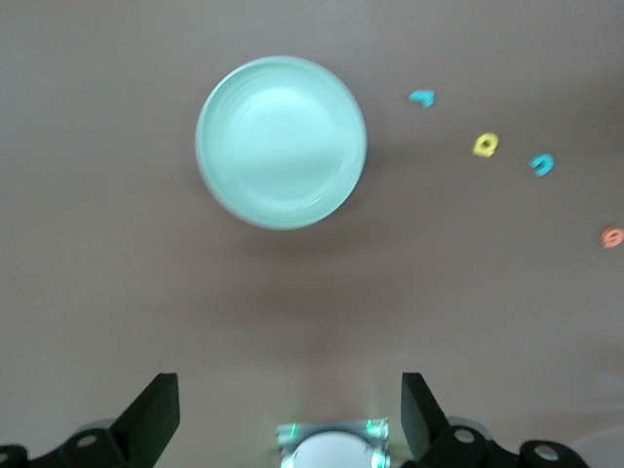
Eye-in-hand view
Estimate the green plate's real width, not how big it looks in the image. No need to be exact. In reality, the green plate is 20 centimeters wide.
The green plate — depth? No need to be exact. From the viewpoint of this photo, the green plate is 46 centimeters away.
